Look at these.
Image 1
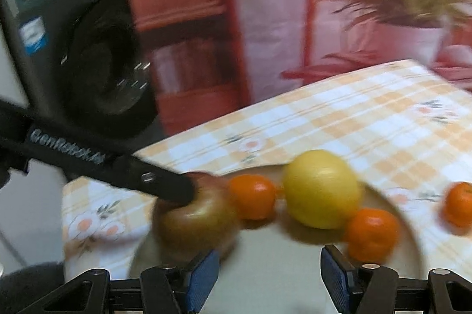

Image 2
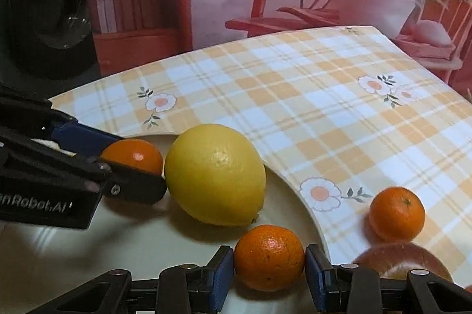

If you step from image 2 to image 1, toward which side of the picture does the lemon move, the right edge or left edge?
right edge
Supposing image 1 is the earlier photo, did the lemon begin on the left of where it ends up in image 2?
no
